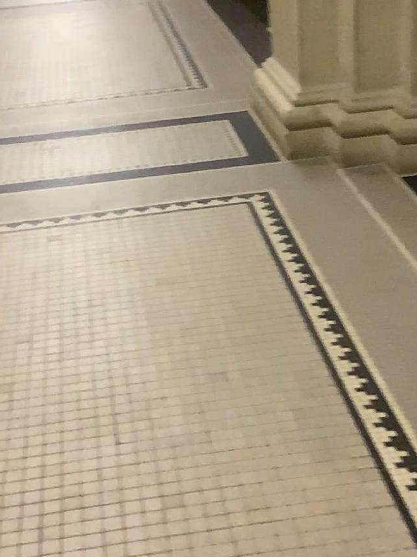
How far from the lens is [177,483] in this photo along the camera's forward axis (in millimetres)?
2278

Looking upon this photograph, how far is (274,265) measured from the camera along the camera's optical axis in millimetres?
3276

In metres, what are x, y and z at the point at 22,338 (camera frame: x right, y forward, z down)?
(-0.53, 2.95, 0.17)

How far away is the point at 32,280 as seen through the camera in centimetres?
331

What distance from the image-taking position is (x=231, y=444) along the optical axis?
2.40 m

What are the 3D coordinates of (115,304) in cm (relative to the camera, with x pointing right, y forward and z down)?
(-28, 310, 8)

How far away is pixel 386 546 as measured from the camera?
6.69 feet

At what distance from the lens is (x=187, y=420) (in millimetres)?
2505

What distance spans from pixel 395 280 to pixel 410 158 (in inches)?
39.6

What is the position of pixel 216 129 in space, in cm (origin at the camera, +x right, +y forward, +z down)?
(4, 462, -67)

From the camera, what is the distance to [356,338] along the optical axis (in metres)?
2.80

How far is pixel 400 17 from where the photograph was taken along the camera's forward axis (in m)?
3.87

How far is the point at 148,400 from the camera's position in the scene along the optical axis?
8.52ft
